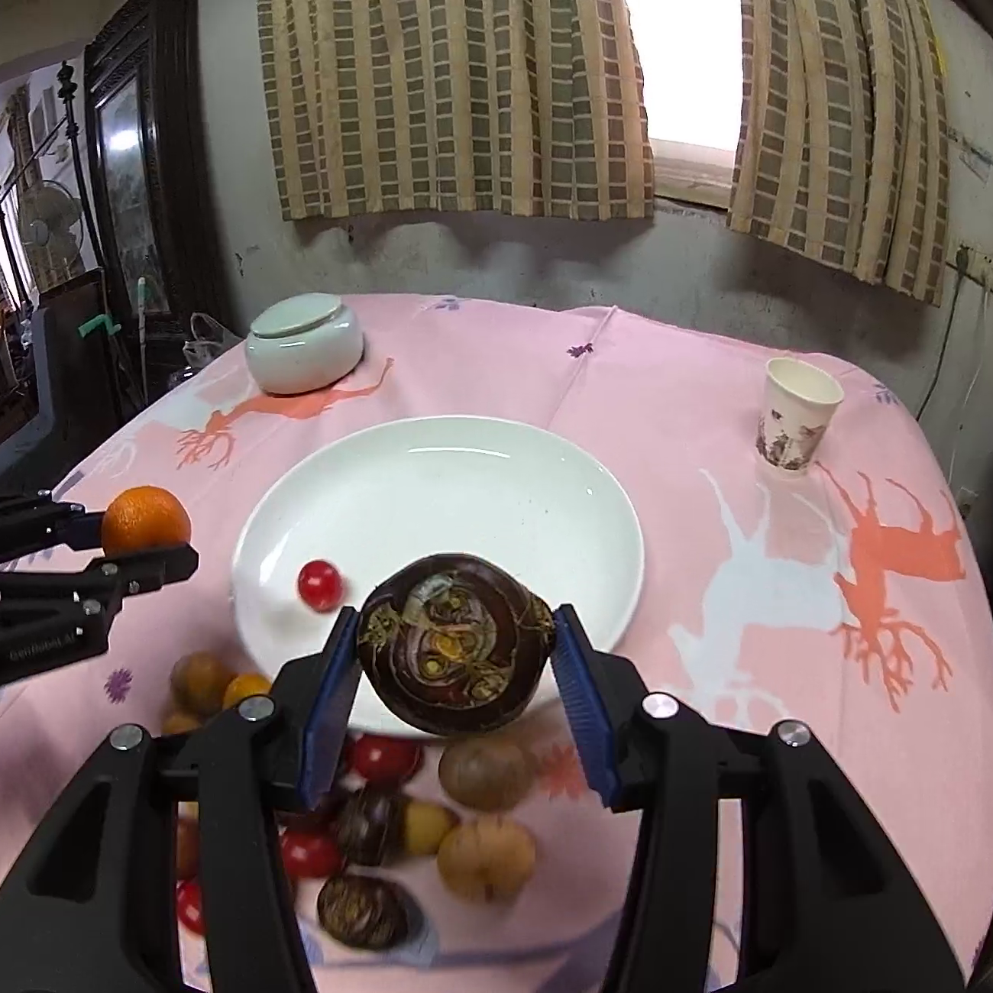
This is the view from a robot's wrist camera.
For it to be horizontally centred in the picture, the red cherry tomato at 320,584 would have to travel to the right.
direction to move the paper cup to reach the white oval ceramic plate at 511,494, left or right: left
Pushing the paper cup to the dark wrinkled fruit at 451,639 moves it, in depth from the camera, closer
